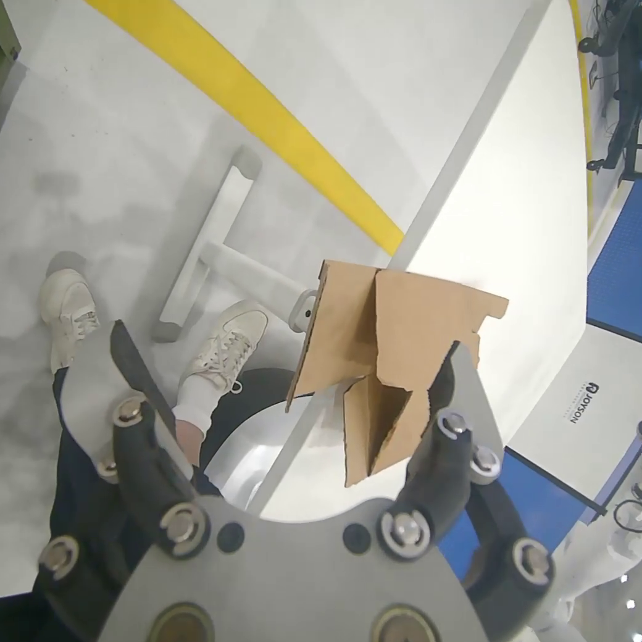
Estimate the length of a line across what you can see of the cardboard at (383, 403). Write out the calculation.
Physical size ≈ 15.3 cm
Edges: (364, 477), (417, 274)
Apparent size = √((417 - 364)² + (477 - 274)²) = 210 px
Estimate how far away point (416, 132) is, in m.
0.95
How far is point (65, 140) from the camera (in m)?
0.49
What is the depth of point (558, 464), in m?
2.50
